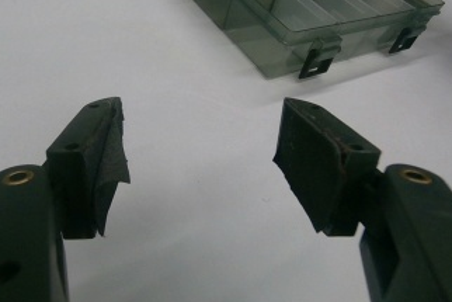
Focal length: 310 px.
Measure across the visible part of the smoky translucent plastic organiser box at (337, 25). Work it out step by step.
Physical size ≈ 18.1 cm
Edges: (218, 25), (424, 25)
Size in pixels = 424 - 218 = 206 px
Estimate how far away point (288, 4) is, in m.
0.24
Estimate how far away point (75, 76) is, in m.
0.19
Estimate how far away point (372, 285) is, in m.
0.07
